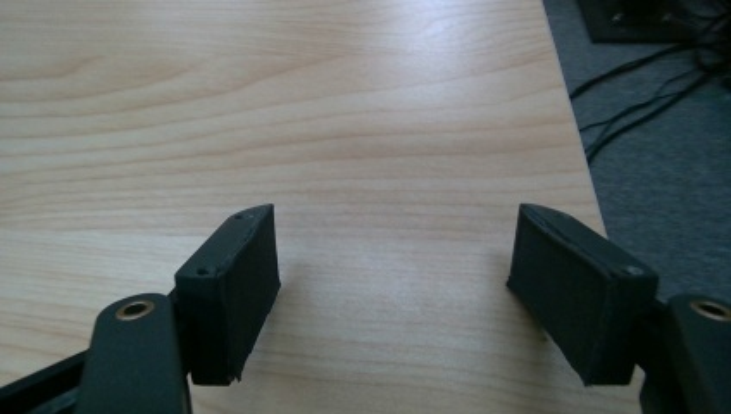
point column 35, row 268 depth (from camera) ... 5 inches
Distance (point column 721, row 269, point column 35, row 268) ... 45 inches
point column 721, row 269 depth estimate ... 33 inches
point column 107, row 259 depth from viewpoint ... 5 inches
